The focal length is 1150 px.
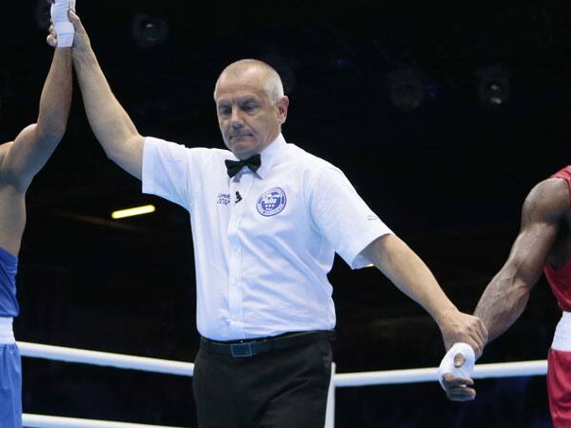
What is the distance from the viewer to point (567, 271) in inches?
119

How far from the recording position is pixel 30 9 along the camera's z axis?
8.28 meters

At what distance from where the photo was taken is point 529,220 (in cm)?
306

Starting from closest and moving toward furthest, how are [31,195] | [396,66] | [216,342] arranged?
[216,342] < [396,66] < [31,195]

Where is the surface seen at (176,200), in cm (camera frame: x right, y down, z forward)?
(-29, -4, 302)

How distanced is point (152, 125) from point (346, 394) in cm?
645

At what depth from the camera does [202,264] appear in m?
2.84

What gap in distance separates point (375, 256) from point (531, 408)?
1108 centimetres

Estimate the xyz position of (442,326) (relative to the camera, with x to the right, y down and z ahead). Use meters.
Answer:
(0.35, 0.25, 2.57)

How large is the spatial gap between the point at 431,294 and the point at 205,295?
0.56m

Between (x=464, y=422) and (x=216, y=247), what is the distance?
37.9ft

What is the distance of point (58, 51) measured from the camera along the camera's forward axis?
10.1 ft

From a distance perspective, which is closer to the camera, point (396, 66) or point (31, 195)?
point (396, 66)

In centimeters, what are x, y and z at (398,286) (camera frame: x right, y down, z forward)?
(27, 17, 273)

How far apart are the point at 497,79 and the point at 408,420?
22.6ft

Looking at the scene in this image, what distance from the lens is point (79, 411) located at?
14.3 m

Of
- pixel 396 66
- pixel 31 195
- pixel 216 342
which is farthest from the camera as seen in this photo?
pixel 31 195

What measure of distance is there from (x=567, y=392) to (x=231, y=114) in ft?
3.61

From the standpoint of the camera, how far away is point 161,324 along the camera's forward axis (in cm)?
1954

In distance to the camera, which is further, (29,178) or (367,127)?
(367,127)

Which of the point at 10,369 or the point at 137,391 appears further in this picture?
the point at 137,391

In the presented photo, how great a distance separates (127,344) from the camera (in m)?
18.9

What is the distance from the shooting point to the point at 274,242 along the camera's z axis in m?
2.77
